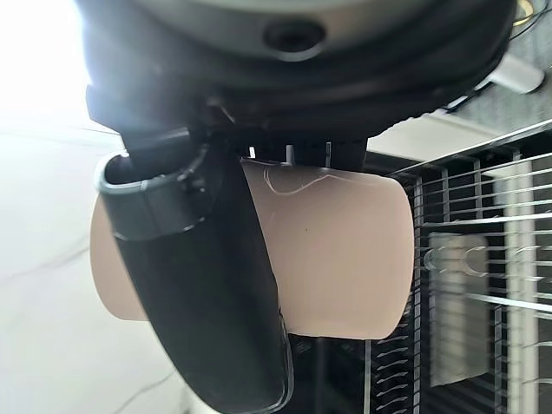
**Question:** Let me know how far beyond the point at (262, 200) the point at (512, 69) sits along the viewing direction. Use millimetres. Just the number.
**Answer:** 521

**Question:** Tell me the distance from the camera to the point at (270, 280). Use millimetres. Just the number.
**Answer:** 71

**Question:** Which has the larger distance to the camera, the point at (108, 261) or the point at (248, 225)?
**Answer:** point at (108, 261)

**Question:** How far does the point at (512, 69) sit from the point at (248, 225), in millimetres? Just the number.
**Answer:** 839

